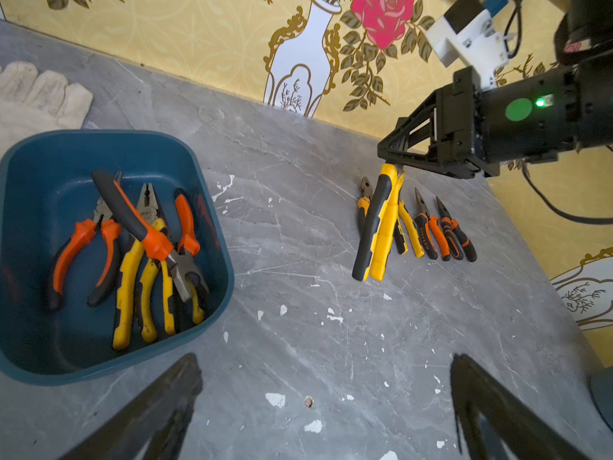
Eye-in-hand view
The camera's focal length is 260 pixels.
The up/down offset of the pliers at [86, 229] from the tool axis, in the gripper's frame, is 1.5 inches down.
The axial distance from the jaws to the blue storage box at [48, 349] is 3.4 inches.
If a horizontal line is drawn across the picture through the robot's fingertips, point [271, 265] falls above it.
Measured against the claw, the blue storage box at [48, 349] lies left.
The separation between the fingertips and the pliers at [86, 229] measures 11.9 inches.
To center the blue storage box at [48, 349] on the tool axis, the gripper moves 9.2 inches left and 4.0 inches down.
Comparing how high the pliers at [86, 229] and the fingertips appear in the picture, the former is higher.
